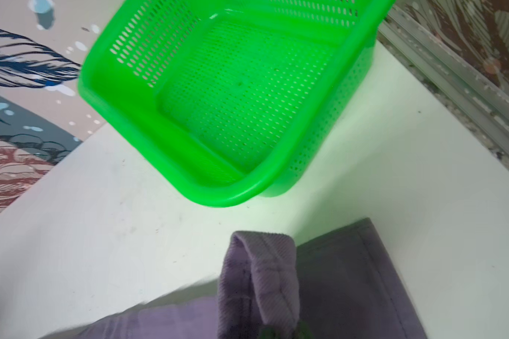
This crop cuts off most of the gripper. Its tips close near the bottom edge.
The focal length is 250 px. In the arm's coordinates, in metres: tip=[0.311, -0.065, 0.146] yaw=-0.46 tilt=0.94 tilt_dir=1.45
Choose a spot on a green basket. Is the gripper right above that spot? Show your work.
Green basket: at (228, 64)
Where the gripper would land: (350, 323)
Gap right in the picture ≈ -0.146 m
Gap up in the picture ≈ 0.319 m
Picture right, in the arm's axes = (cos(yaw), sin(yaw)) = (cos(-0.46), sin(-0.46)) = (0.896, -0.444)
Picture up, in the arm's axes = (-sin(yaw), cos(yaw)) = (0.444, 0.896)
Move = gap right * picture right + gap up * picture up = -0.146 * (0.896, -0.444) + 0.319 * (0.444, 0.896) = (0.011, 0.351) m
Target = tip + move = (0.311, -0.065) + (0.011, 0.351) = (0.322, 0.286) m
Length of the move = sqrt(0.011^2 + 0.351^2) = 0.351 m
Lined up (within 0.02 m)? 0.351 >= 0.02, so no
